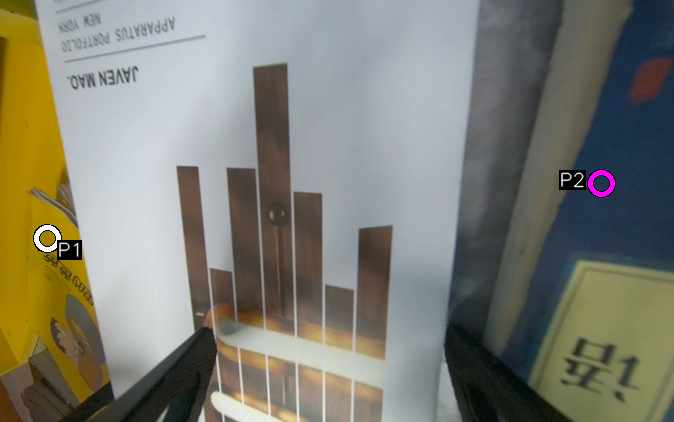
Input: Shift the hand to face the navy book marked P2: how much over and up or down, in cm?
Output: right by 7.3, then up by 6.4
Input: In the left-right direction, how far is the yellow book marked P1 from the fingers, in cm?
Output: left by 21.5
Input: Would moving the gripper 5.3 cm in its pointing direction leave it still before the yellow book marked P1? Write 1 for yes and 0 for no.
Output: 1
